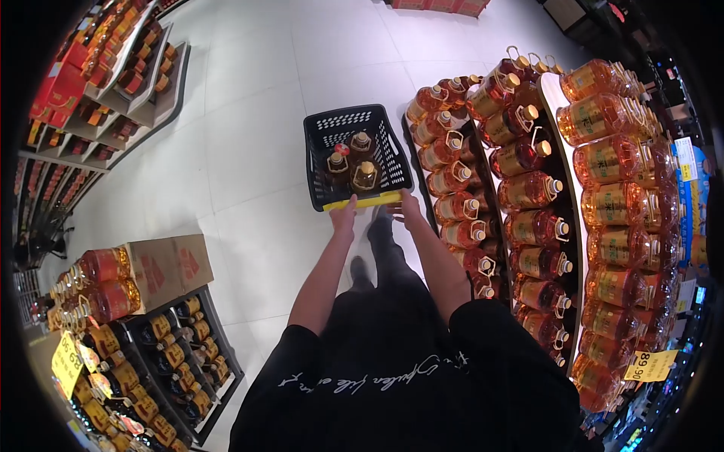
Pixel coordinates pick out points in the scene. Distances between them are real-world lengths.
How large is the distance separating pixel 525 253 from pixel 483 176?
51.2 centimetres

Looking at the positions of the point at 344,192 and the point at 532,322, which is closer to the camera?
the point at 532,322

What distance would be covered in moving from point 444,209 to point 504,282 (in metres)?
0.619

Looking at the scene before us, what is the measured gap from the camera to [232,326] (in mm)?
1383

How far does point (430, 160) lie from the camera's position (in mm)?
1282

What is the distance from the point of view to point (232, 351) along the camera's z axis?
1.370 metres

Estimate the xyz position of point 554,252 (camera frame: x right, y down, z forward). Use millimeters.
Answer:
(818, 101, 783)

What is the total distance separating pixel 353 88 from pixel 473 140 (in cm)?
99.8

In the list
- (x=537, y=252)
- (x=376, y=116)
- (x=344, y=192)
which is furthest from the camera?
(x=344, y=192)

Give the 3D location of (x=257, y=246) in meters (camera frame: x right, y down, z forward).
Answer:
(-0.747, 0.115, 1.443)

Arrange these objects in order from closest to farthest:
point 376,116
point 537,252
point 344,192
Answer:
1. point 537,252
2. point 376,116
3. point 344,192

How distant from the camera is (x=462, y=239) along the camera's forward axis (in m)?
1.185

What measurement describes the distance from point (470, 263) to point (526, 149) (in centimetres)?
67.0

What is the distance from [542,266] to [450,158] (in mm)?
720

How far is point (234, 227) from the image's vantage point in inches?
55.91

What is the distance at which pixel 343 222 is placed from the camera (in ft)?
1.816

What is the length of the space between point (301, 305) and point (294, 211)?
1094 millimetres

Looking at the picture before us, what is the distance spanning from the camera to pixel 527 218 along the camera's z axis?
33.74 inches

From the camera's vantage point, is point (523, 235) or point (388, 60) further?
point (388, 60)

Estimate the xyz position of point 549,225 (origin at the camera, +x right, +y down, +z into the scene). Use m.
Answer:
(0.779, -0.017, 0.784)

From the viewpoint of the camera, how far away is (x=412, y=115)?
133.9cm

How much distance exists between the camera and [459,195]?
118.5cm
